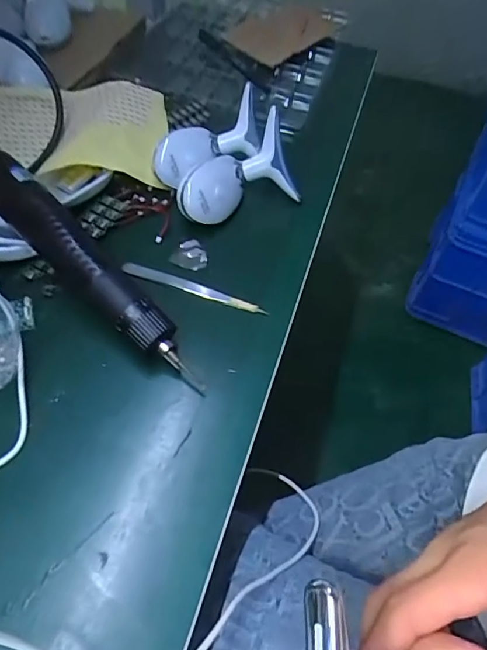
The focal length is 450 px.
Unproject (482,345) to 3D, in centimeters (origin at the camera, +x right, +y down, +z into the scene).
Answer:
(65.6, 5.5, 123.8)

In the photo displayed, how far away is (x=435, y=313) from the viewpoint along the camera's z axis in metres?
1.253

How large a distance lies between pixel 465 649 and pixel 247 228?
376mm

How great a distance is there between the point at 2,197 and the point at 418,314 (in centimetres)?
117.2

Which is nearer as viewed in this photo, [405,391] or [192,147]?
[192,147]

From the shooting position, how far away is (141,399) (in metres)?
0.321

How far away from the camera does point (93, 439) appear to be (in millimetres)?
301

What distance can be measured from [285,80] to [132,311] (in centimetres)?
40.2

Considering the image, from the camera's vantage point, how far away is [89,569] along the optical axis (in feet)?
0.848

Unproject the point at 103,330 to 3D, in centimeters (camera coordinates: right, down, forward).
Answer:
(-10.7, 0.4, 34.2)

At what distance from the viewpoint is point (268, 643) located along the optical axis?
0.304 m

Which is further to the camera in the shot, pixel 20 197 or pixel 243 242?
pixel 243 242

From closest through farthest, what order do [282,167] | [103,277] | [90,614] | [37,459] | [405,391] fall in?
[90,614] < [37,459] < [103,277] < [282,167] < [405,391]

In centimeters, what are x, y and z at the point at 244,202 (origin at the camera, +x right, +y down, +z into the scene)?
(0.1, -11.8, 43.7)

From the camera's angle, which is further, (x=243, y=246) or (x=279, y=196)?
(x=243, y=246)

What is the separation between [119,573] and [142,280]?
213mm

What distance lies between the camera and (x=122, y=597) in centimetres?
25.4

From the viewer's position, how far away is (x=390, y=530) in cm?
39.1

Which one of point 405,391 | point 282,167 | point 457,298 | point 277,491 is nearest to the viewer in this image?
point 282,167

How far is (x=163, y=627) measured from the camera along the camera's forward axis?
0.248 metres

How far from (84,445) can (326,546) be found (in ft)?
0.764

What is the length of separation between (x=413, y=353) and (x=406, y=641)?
117.6 centimetres

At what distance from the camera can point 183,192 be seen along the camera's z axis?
1.256 ft
